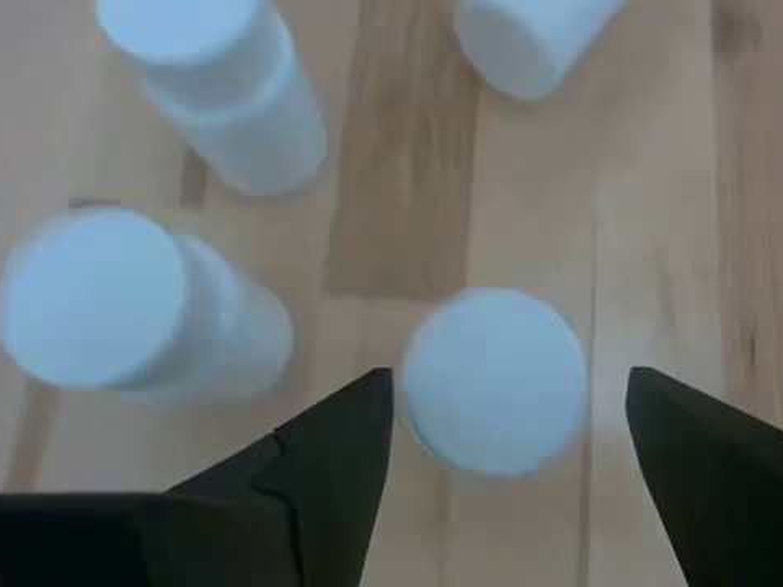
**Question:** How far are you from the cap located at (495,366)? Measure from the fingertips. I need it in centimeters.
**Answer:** 1.1cm

